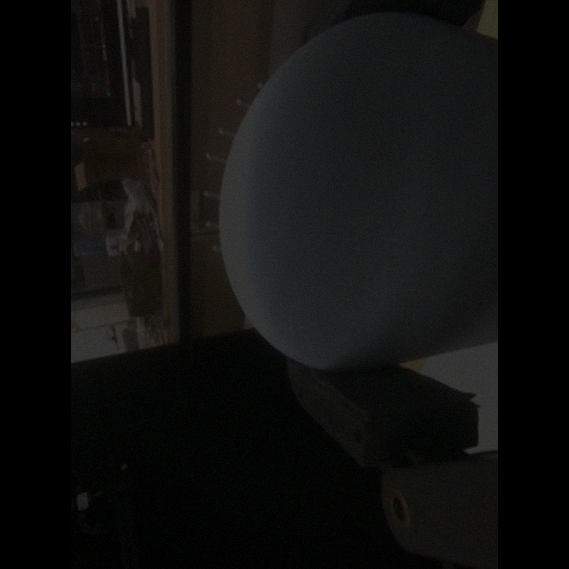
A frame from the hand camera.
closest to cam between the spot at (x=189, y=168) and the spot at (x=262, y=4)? the spot at (x=189, y=168)
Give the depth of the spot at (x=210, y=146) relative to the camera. 151.0 cm
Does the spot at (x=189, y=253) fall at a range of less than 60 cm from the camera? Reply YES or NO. NO
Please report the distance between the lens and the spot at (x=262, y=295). 7.6 cm
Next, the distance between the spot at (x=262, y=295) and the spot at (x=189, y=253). 109.6 cm
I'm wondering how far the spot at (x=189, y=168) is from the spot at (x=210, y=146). 56.8 cm
